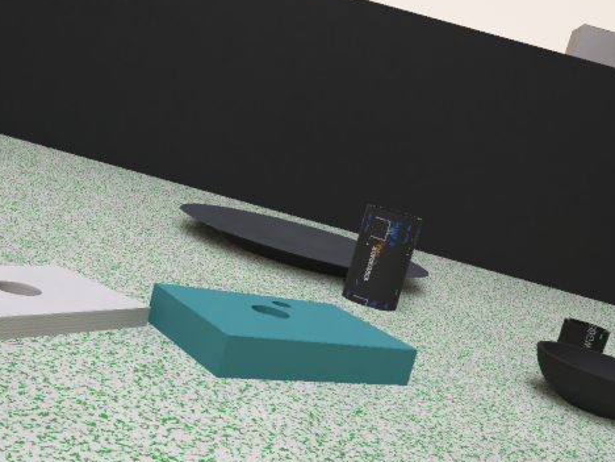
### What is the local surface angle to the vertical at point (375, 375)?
0 deg

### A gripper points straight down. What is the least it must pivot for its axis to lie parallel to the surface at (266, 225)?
74 deg

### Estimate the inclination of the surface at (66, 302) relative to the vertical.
90 deg

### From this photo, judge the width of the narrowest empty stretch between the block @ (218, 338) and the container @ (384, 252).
5.4 inches

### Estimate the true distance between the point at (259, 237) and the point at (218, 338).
17.8 inches

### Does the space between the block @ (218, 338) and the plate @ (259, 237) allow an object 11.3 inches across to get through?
nope

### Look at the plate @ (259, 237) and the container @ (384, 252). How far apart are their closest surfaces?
0.6 inches

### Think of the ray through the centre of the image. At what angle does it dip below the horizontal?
6 deg

